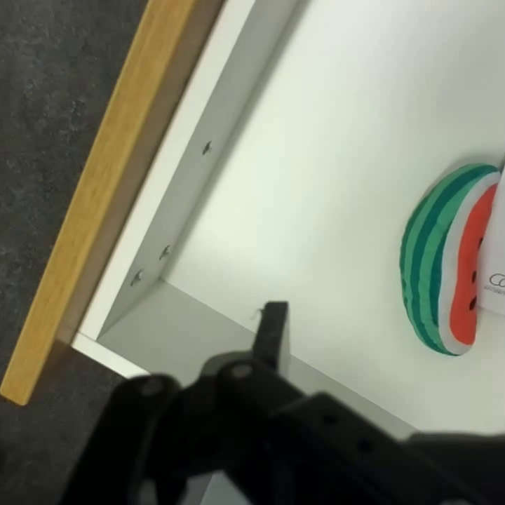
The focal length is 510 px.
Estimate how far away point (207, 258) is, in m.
0.394
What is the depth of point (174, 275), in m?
0.404
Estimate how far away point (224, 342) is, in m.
0.392
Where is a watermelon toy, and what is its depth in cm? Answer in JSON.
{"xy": [450, 216], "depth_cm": 30.1}
